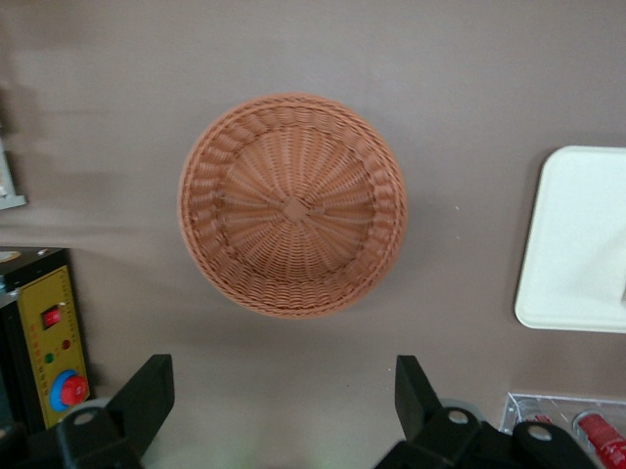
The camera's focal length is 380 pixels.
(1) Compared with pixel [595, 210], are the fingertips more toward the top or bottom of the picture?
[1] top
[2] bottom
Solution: [2] bottom
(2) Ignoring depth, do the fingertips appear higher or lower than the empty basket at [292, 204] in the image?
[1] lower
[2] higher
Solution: [1] lower
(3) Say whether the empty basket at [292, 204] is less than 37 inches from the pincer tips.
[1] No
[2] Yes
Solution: [2] Yes
